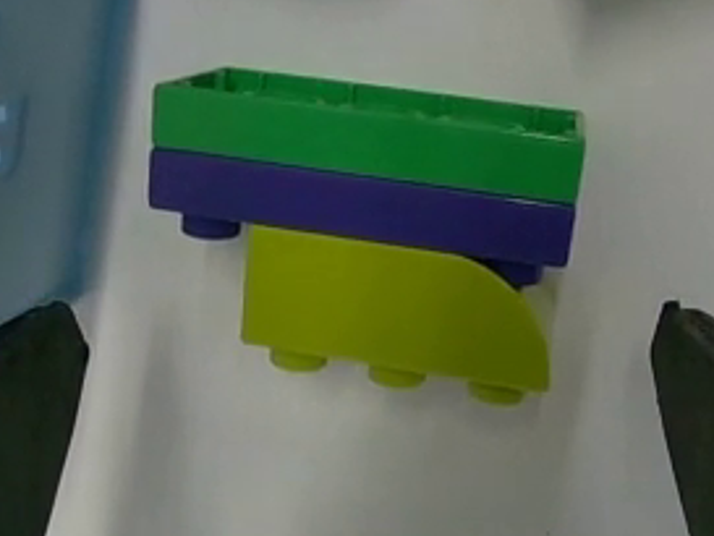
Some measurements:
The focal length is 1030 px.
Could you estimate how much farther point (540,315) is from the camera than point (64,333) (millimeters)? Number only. 27
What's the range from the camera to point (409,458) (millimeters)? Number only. 192
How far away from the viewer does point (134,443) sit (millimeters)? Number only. 203
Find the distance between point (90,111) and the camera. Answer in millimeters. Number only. 182
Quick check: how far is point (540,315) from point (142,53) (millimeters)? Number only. 84
